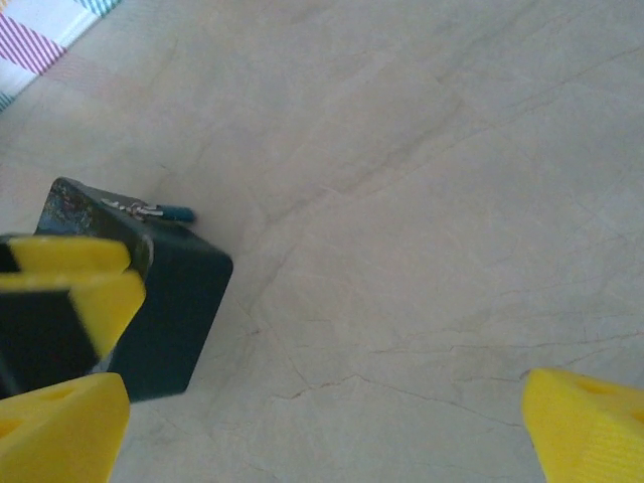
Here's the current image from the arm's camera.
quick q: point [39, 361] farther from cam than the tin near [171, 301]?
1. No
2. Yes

1

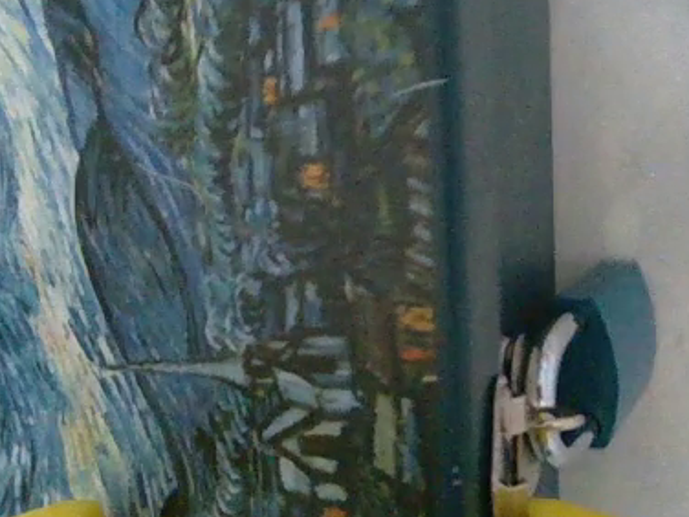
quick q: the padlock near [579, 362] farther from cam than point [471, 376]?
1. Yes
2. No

1

